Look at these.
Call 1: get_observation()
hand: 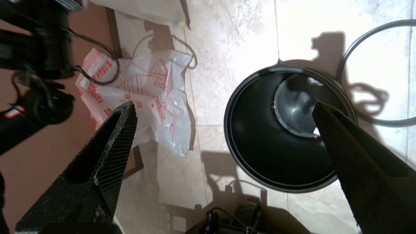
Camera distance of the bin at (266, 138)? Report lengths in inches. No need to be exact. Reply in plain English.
It's about 25 inches away.
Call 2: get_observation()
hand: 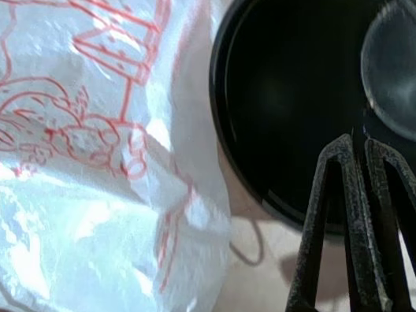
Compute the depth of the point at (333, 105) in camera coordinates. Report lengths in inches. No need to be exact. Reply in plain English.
It's roughly 25 inches from the lens.
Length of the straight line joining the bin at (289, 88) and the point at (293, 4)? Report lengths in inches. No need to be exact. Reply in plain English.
Approximately 4 inches.
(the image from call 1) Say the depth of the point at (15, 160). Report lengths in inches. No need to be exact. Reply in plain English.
It's 24 inches away.
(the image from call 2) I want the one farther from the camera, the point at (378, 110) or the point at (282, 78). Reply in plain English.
It would be the point at (378, 110).
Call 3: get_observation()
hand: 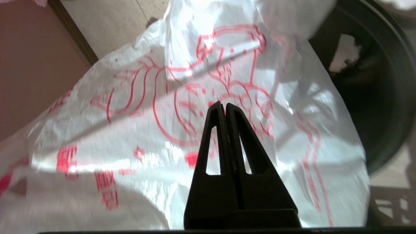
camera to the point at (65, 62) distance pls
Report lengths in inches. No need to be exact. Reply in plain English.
About 27 inches from the camera.
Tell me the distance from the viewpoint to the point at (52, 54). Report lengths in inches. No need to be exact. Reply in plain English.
26 inches or so.
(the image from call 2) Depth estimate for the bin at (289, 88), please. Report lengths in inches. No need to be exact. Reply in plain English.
Maybe 23 inches.
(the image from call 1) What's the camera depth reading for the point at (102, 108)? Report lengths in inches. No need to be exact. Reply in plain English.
Depth: 32 inches.
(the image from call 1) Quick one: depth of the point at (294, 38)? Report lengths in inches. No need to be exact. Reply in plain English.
Roughly 26 inches from the viewpoint.
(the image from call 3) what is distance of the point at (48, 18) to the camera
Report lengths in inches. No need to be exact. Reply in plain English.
Looks like 26 inches.
